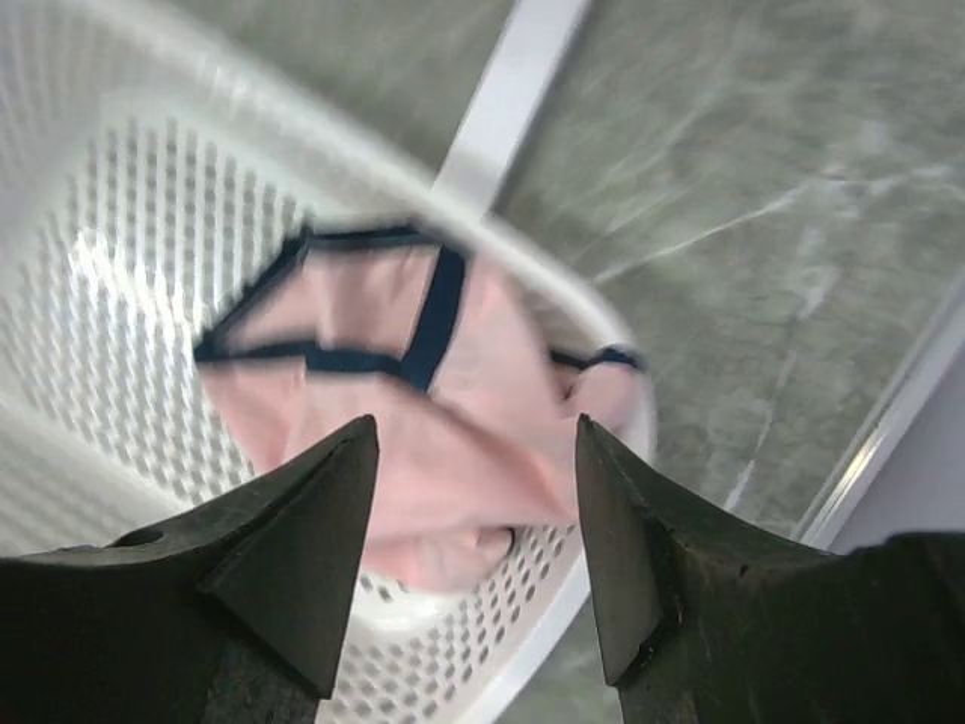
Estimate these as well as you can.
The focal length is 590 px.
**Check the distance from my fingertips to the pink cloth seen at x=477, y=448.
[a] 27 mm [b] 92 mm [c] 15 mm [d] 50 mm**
b

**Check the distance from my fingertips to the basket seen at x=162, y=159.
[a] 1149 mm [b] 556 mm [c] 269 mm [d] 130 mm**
c

